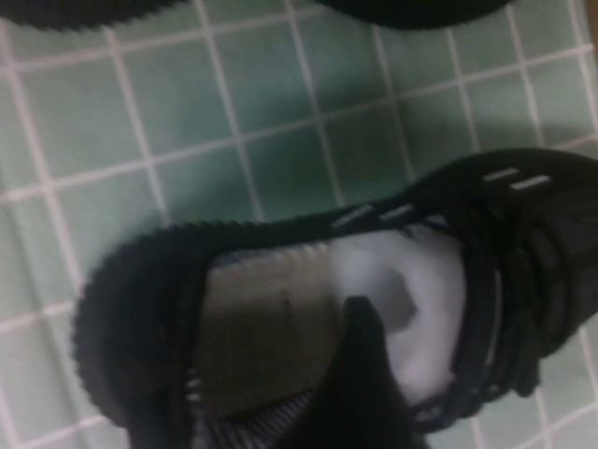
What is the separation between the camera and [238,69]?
0.832 ft

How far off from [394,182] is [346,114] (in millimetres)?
40

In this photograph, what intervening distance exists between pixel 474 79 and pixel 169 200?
161 millimetres

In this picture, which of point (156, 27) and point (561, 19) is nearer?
point (156, 27)

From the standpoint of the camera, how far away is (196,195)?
243mm

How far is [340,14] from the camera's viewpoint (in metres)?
0.266

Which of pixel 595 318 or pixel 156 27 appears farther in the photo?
pixel 595 318

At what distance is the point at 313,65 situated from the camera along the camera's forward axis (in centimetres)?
26.3

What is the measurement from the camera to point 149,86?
0.238 meters

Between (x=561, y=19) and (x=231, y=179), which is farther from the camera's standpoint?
(x=561, y=19)

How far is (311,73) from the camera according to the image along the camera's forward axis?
262 millimetres

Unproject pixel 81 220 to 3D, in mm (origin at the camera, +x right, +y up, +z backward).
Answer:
(-86, 7, -229)

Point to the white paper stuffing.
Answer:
[410,299]

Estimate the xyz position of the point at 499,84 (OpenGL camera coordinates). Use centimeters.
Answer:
(10.2, 7.6, -28.7)

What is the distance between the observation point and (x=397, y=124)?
273 millimetres

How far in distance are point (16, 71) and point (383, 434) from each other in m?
0.212

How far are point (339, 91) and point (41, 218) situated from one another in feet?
0.460

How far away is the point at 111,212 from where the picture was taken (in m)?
0.232
